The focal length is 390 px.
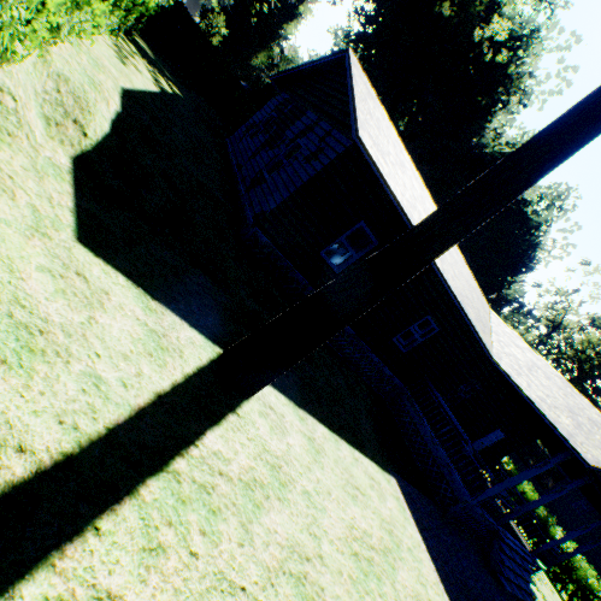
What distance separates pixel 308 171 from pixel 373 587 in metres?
9.37

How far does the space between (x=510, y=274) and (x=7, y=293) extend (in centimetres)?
5073

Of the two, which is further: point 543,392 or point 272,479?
point 543,392

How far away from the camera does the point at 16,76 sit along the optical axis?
5615 mm

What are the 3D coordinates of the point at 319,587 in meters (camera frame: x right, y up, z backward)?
(0.24, -3.76, -5.09)

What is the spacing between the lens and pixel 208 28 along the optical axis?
39101 mm

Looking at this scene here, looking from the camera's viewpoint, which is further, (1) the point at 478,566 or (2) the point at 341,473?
(1) the point at 478,566

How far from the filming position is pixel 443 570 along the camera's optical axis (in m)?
9.70

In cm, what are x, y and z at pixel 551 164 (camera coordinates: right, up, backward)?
(347, 190, -560)

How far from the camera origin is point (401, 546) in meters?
8.36

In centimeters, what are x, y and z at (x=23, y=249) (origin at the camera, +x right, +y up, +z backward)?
(-318, 58, -422)

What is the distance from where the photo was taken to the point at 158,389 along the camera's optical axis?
15.6 ft

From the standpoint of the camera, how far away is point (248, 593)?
13.1 feet

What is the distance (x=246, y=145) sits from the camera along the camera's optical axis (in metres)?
16.2

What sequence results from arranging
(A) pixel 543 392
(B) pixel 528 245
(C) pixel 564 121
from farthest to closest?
(B) pixel 528 245 > (A) pixel 543 392 > (C) pixel 564 121

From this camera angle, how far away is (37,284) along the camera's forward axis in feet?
13.4

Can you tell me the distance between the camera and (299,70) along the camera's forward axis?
1626 cm

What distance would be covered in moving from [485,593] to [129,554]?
1262 cm

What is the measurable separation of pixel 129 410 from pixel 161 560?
1.49m

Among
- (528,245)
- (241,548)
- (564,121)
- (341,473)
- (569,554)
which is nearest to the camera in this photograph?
(241,548)

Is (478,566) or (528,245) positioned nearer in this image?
(478,566)

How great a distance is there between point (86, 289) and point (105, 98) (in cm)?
510

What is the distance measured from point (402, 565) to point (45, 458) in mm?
7439
